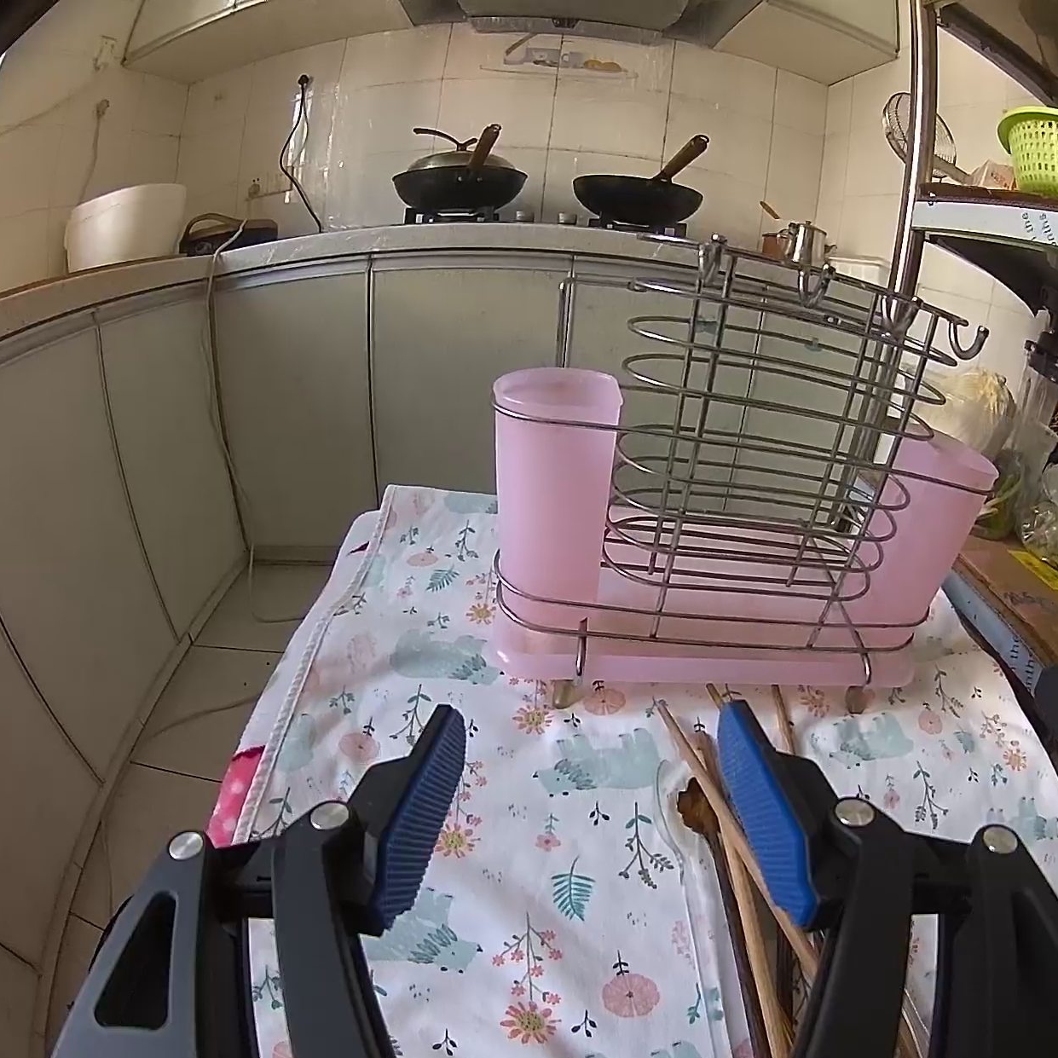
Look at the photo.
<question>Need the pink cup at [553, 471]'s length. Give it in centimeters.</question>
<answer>13</answer>
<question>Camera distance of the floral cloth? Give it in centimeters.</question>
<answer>17</answer>
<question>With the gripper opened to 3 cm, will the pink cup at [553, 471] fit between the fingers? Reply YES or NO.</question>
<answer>NO</answer>
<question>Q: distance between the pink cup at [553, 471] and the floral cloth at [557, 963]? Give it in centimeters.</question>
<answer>21</answer>
